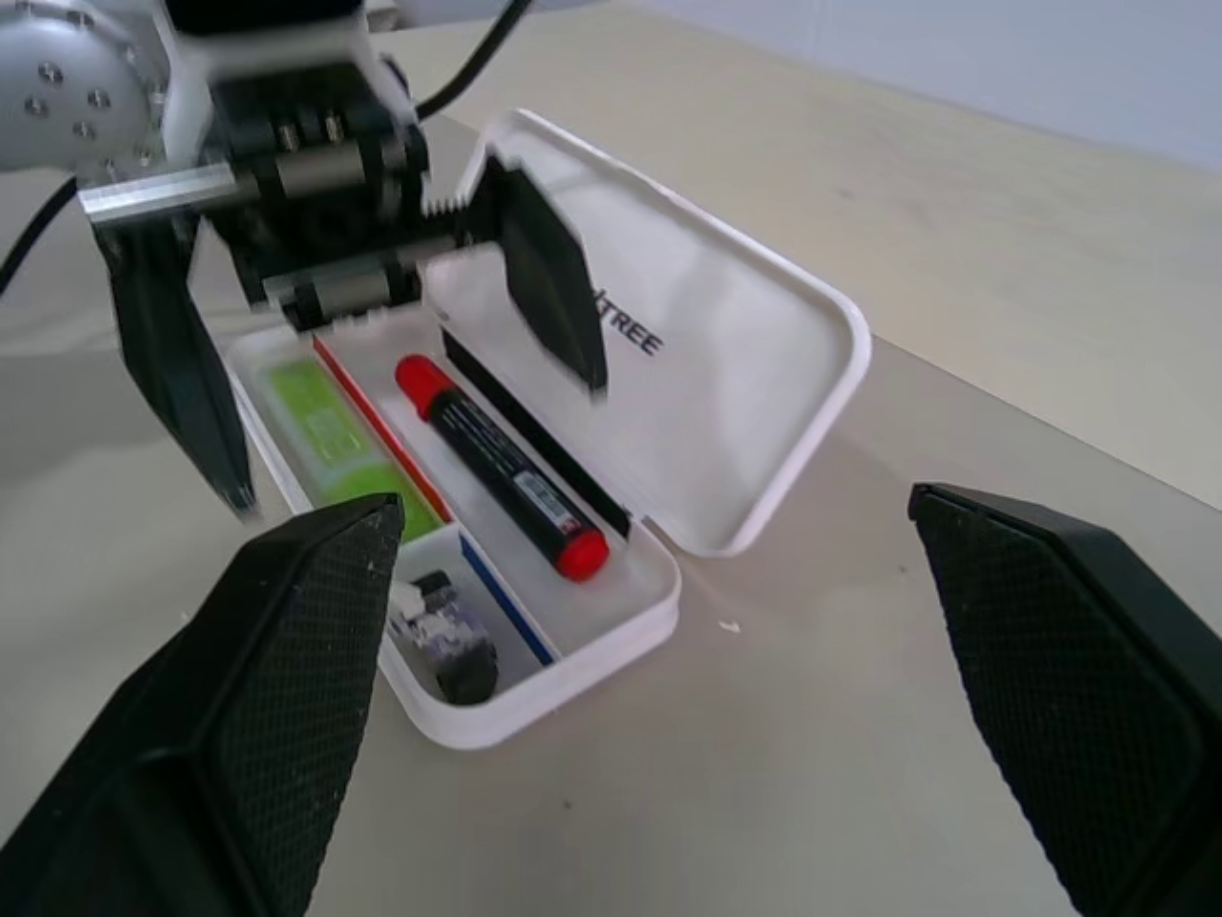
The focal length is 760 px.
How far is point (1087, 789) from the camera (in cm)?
6.7
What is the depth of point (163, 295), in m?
0.161
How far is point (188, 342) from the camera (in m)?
0.159
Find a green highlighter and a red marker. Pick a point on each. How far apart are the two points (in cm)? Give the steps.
Green highlighter: at (337, 459), depth ≈ 26.3 cm
Red marker: at (537, 505), depth ≈ 24.4 cm
Gap across the image ≈ 7.4 cm
Depth gap = 26.3 − 24.4 = 1.9 cm
Straight-line distance = √(gap across the image² + depth gap²) = √(7.4² + 1.9²) = 7.6 cm
